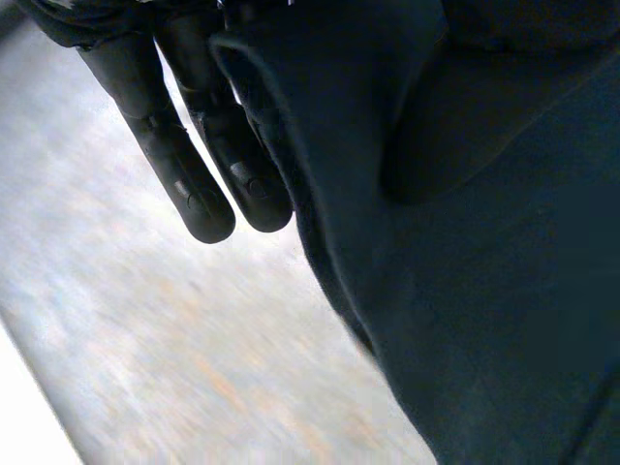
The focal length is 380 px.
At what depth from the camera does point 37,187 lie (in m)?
0.828

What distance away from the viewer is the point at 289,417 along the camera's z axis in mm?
524

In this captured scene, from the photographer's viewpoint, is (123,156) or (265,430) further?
(123,156)

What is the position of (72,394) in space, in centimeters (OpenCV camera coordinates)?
(-39.1, 26.1, 61.8)

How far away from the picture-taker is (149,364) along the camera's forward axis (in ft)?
1.980

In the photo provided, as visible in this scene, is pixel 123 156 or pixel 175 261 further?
pixel 123 156

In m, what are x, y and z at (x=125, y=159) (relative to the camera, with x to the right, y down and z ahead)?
(-0.390, -0.161, 0.794)

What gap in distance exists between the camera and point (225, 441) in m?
0.532

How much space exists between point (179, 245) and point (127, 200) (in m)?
0.173

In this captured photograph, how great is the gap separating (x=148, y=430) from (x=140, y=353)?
118mm

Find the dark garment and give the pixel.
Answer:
(484, 321)

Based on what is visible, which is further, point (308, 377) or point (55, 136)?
point (55, 136)

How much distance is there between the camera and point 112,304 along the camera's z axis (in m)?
0.663

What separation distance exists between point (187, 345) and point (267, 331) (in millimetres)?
135

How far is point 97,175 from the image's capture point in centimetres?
79.7

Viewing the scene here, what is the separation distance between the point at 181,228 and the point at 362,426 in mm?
445

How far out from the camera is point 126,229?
721mm

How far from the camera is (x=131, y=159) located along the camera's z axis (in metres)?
0.790
